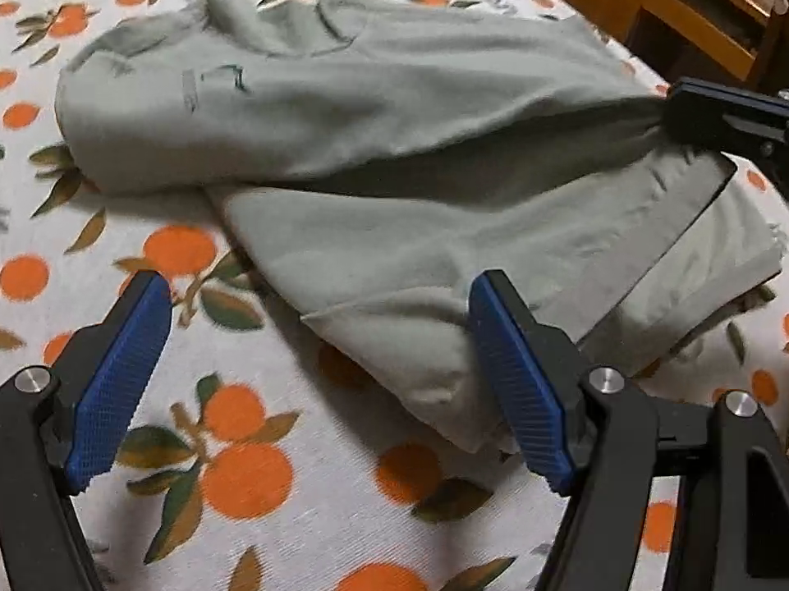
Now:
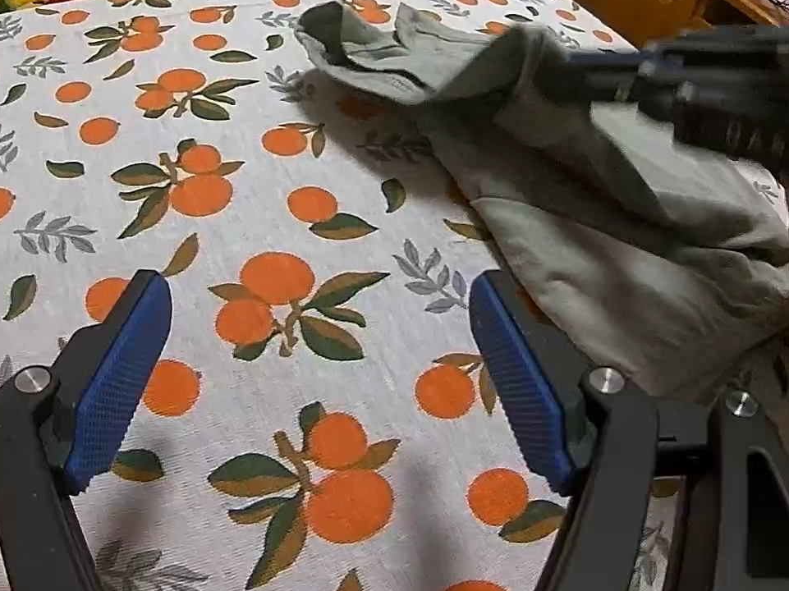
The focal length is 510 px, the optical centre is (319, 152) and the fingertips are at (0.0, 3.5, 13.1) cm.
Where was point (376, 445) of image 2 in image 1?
[274, 417]
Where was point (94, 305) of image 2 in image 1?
[6, 284]
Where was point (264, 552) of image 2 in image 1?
[162, 525]
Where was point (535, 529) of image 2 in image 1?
[450, 509]
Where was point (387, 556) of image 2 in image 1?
[288, 533]
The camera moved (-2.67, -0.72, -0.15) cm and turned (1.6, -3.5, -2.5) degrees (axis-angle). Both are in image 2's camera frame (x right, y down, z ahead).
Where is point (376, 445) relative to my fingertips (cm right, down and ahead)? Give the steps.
Match in image 1: (274, 417)
Lens distortion: too large to triangulate
Estimated depth ≈ 14.1 cm
Right of the camera ≈ 1.8 cm
Down from the camera ≈ 9.2 cm
Offset = (right, down, depth) - fingertips = (1.8, 9.2, 14.1) - (0.0, 3.5, 13.1) = (1.8, 5.7, 1.0) cm
If I closed now, would that point be between the fingertips? no
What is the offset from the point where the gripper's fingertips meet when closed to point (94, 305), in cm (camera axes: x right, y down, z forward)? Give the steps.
Match in image 1: (6, 284)
Lens distortion: too large to triangulate
Estimated depth ≈ 16.6 cm
Right of the camera ≈ -8.2 cm
Down from the camera ≈ 5.6 cm
Offset = (right, down, depth) - fingertips = (-8.2, 5.6, 16.6) - (0.0, 3.5, 13.1) = (-8.2, 2.1, 3.5) cm
If I closed now, would that point be between the fingertips? no
